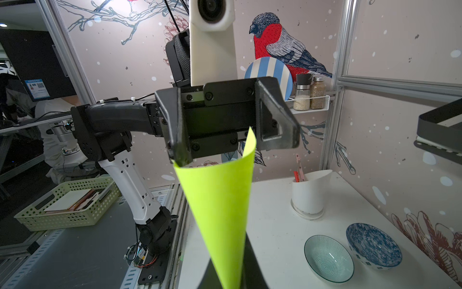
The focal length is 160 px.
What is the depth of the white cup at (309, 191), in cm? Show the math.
True size ≈ 15.6 cm
Edge pixels: (305, 216), (313, 172)
Size in the image = √((313 - 305)² + (216 - 172)²) = 45 px
Depth = focal length · true size / size in the image = 160 · 15.6 / 45 = 55.5 cm
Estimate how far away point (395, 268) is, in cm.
43.6
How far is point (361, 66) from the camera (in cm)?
60.7
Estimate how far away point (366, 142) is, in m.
0.636
